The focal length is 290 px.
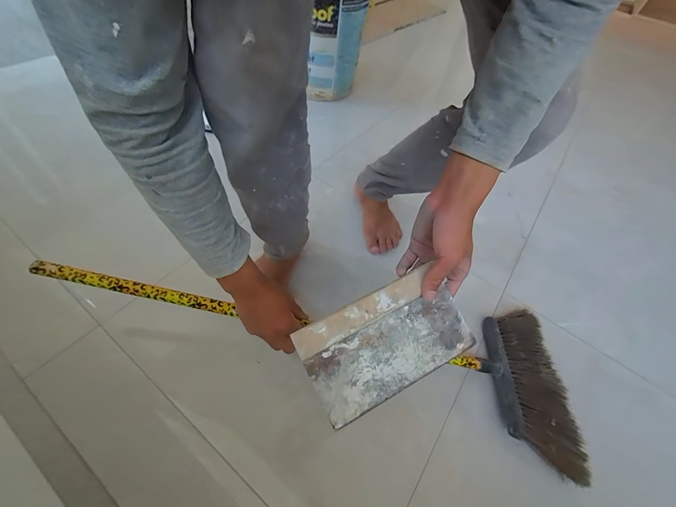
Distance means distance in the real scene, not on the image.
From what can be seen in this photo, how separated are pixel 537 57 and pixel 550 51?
10 mm

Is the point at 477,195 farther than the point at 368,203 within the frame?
No

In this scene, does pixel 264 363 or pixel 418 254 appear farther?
pixel 264 363

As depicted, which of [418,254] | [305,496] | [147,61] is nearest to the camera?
[147,61]

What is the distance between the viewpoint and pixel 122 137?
246 millimetres

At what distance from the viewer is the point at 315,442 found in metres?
0.464

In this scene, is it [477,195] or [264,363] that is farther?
[264,363]

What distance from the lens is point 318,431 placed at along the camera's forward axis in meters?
0.471

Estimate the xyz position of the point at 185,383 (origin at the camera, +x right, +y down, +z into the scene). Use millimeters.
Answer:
(-273, 232, 517)

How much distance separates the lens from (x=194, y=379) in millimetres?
523

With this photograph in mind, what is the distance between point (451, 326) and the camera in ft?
1.170

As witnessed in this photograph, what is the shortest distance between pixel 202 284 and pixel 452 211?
21.71 inches

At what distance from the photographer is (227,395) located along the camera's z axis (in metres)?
0.507

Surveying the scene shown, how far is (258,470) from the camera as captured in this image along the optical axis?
1.433ft

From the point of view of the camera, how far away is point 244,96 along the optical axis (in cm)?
26.6

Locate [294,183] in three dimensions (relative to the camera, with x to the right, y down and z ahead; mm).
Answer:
(-65, -103, 426)

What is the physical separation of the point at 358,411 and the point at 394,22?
2.631m

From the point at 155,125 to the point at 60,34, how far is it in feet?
0.243

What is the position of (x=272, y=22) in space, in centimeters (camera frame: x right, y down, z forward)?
(-5.3, -18.7, 23.4)

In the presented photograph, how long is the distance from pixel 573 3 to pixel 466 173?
0.159 metres

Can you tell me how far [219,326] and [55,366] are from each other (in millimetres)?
272

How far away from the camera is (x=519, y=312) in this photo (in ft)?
2.074

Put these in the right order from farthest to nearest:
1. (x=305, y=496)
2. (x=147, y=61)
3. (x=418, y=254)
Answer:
1. (x=305, y=496)
2. (x=418, y=254)
3. (x=147, y=61)
